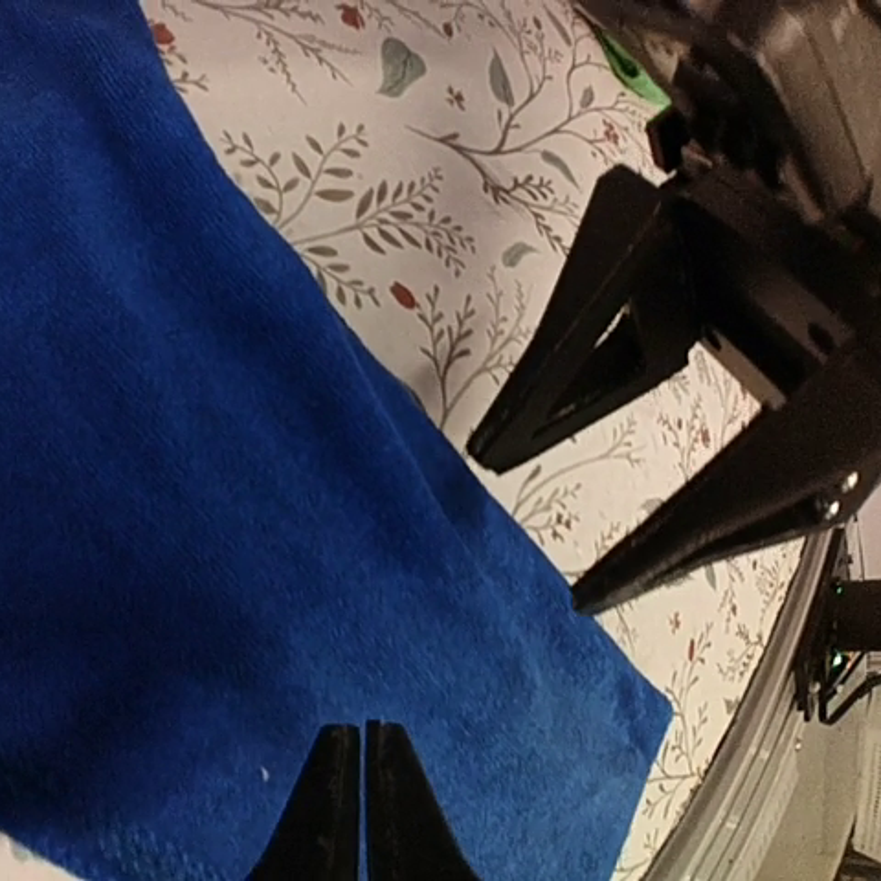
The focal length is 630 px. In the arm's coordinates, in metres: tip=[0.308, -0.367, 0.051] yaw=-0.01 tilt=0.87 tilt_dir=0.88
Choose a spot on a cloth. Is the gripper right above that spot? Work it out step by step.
Cloth: pixel (149, 461)
Spot straight below the gripper: (258, 703)
Gap right in the image: about -0.024 m
Gap up in the image: about 0.050 m
Image right, in the arm's axes = (cos(yaw), sin(yaw)) = (cos(-0.01), sin(-0.01)) = (1.000, -0.010)
Image up, in the arm's axes = (-sin(yaw), cos(yaw)) = (0.010, 1.000)
Move = gap right * image right + gap up * image up = -0.024 * (1.000, -0.010) + 0.050 * (0.010, 1.000) = (-0.024, 0.050) m
New position = tip + move = (0.308, -0.367) + (-0.024, 0.050) = (0.284, -0.317) m
Length of the move = sqrt((-0.024)^2 + 0.050^2) = 0.055 m
Lined up (within 0.02 m)? 0.055 >= 0.02, so no
